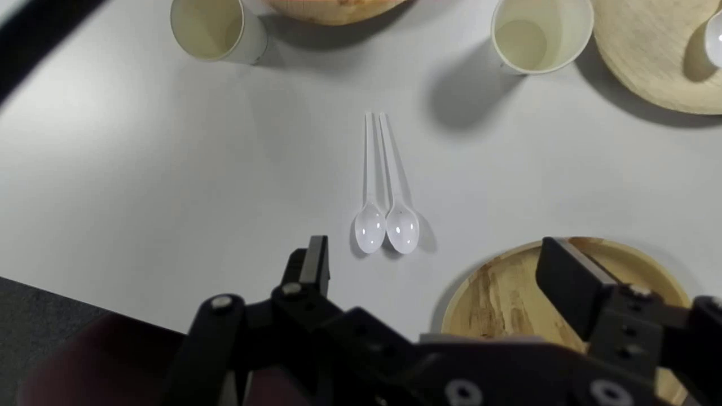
> Work out how far the table at (254, 168) is from the camera's viewpoint. Answer in a sentence.
The depth at the table at (254, 168) is 47.6 centimetres.
> Compute the depth of the spoon at (403, 229) in camera coordinates. Answer in a sentence.
The distance from the camera to the spoon at (403, 229) comes out to 44.3 centimetres.
> What distance is the wooden plate at (496, 304) from the camera at? Answer in a sentence.
Along the camera's viewing axis, the wooden plate at (496, 304) is 44.5 centimetres out.
